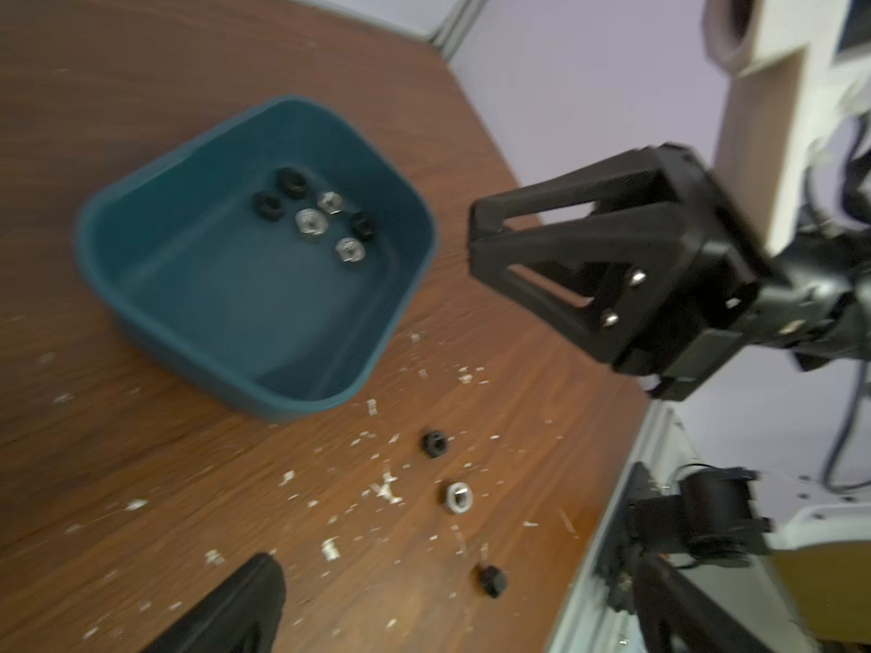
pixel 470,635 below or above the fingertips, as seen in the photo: Below
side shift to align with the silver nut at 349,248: Left: 0.10 m
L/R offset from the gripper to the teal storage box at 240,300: Left: 0.16 m
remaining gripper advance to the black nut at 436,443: 0.20 m
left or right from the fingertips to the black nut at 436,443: Left
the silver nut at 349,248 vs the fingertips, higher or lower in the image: Higher
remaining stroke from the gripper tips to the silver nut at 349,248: 0.29 m
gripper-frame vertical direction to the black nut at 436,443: Down
